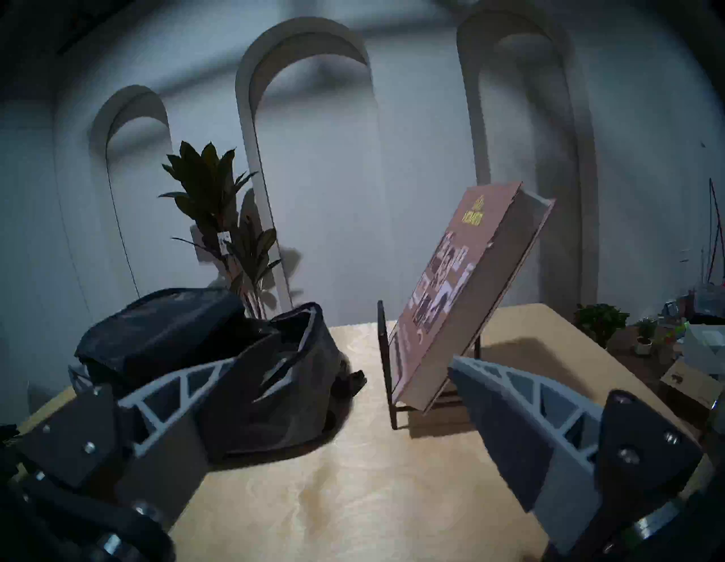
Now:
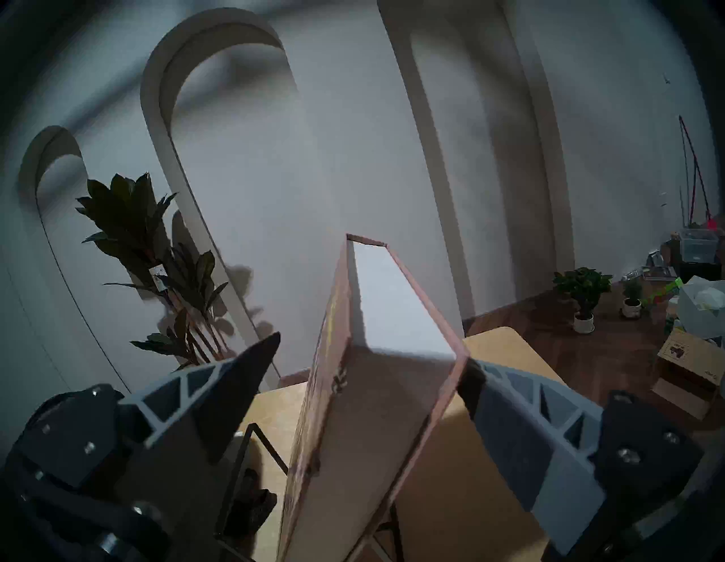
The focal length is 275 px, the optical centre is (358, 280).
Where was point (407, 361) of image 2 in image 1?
[535, 199]
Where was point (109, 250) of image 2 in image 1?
[186, 209]
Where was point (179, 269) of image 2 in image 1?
[243, 239]
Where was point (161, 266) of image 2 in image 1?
[228, 233]
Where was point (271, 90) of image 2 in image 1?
[351, 100]
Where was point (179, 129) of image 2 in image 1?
[262, 118]
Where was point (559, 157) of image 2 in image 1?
[594, 200]
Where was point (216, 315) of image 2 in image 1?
[264, 287]
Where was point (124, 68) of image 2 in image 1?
[223, 51]
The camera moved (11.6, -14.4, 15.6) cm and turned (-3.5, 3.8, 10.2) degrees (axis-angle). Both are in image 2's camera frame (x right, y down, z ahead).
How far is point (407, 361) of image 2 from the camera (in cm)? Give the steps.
Same point in image 1: (535, 199)
Lens distortion: too large to triangulate
Estimated depth ≈ 8.9 cm
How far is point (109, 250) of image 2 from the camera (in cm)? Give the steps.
Same point in image 1: (186, 209)
Lens distortion: too large to triangulate
Estimated depth ≈ 114.8 cm
